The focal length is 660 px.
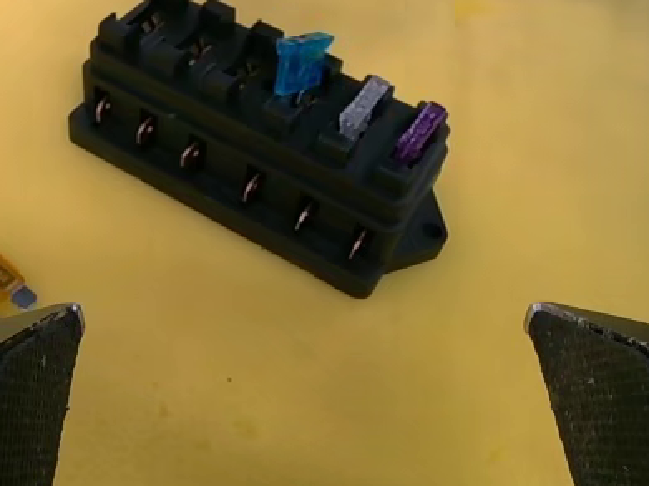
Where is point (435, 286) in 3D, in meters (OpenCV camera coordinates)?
(0.029, 0.012, 0.179)

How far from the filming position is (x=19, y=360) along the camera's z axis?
0.074 meters

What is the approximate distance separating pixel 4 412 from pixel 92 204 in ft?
0.360

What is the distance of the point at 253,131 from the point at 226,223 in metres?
0.028

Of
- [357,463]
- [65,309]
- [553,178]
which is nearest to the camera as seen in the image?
[65,309]

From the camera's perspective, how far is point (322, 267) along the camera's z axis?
16.7cm

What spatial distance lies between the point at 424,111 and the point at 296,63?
3.3cm

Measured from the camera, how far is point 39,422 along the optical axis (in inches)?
3.13

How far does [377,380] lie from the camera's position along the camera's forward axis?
158 millimetres

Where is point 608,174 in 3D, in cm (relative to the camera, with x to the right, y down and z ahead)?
(9.0, -2.2, 22.1)

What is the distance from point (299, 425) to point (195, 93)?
0.083 meters

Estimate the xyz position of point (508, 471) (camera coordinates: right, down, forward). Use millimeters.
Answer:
(41, 52, 150)

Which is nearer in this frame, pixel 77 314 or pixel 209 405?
pixel 77 314

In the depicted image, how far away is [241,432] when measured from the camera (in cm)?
14.2

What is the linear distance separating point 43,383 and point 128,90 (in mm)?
103

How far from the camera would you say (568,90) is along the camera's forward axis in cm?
24.4

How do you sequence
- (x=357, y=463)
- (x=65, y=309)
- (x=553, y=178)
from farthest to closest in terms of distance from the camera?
(x=553, y=178), (x=357, y=463), (x=65, y=309)

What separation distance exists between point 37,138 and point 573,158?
0.548 feet

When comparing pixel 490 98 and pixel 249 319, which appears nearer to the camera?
pixel 249 319

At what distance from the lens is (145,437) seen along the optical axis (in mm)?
137

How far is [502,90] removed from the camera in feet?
0.772

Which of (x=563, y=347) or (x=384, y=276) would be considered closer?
(x=563, y=347)

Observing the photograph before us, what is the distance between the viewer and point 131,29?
164 mm
